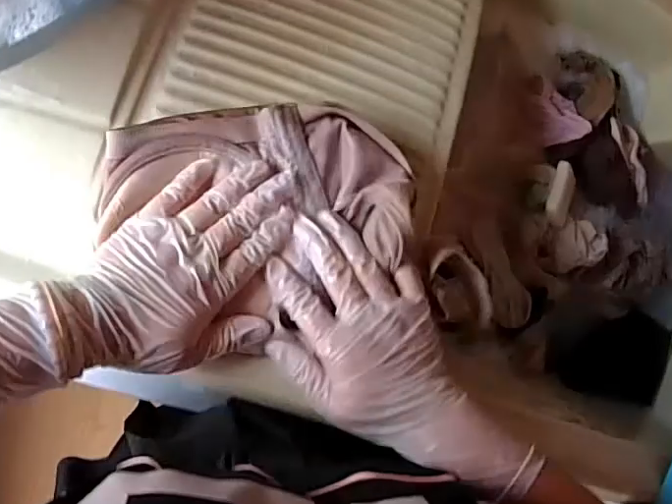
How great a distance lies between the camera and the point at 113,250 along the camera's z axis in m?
0.37

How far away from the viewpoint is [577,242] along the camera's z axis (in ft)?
1.93

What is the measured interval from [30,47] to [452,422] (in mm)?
342

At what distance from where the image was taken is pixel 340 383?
386 millimetres

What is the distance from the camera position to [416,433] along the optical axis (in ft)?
1.27

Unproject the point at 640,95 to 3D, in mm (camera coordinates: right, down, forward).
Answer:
(365, -184, 632)

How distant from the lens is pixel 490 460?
355 millimetres

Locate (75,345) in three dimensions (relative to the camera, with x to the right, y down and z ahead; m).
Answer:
(-0.146, 0.052, 0.314)

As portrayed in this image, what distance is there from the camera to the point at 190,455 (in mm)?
361

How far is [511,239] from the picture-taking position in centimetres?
61.0

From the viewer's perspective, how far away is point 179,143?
395mm

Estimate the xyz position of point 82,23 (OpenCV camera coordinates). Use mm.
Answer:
(-176, -170, 389)

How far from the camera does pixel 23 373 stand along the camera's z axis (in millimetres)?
293
